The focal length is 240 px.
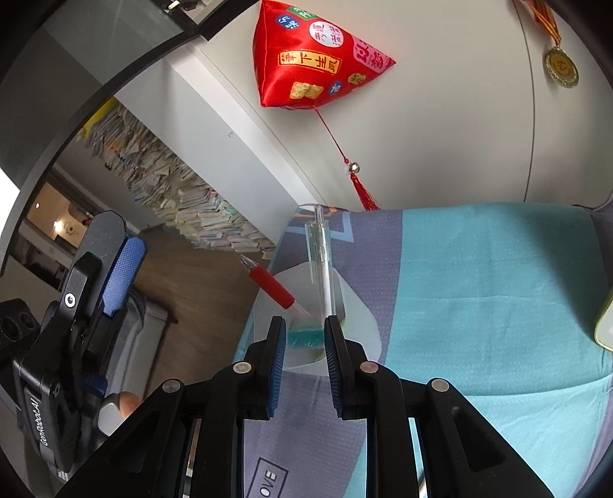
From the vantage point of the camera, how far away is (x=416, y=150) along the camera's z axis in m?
0.38

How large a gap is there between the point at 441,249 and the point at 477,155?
28.6 cm

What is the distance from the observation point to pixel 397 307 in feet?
0.67

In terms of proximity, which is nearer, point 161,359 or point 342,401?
point 342,401

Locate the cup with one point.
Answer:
[360, 330]

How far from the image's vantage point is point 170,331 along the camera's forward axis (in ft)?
4.36

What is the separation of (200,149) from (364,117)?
0.37 meters

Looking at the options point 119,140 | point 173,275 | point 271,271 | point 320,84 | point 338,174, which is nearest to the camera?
point 320,84

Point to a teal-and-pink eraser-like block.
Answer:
[305, 339]

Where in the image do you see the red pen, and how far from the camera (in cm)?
(274,288), 16.3 cm

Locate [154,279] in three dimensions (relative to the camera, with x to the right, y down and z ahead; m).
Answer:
(-1.389, 0.164, 1.870)

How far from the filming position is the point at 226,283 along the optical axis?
1244 millimetres

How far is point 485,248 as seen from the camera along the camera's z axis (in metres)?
0.18

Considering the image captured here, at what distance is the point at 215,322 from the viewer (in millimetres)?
1145

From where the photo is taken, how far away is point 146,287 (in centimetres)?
190.9

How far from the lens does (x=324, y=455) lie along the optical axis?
163 mm

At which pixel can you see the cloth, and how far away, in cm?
(479, 307), 16.1 cm

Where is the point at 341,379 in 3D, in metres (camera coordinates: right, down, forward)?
(0.012, 0.039, 0.071)

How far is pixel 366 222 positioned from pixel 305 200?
1.140ft

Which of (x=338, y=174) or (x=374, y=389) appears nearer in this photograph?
(x=374, y=389)

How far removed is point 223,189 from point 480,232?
23.93 inches

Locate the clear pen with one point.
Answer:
[324,264]
